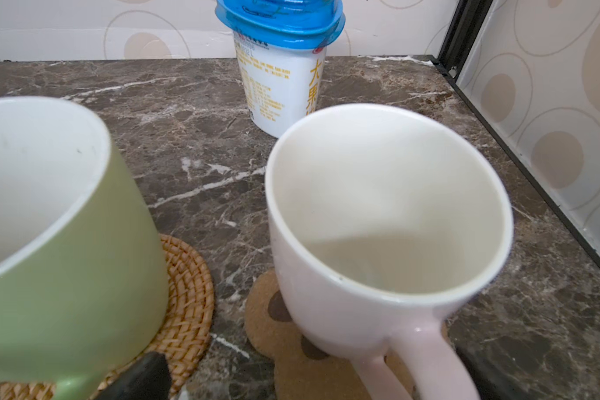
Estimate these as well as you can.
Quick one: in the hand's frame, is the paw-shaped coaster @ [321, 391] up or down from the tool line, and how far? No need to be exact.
0.06 metres down

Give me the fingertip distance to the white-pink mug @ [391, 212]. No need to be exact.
0.08 metres

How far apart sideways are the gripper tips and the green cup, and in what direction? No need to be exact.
0.07 metres left

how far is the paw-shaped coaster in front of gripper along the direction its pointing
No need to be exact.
0.03 metres

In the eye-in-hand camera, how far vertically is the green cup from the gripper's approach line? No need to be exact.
0.03 metres up

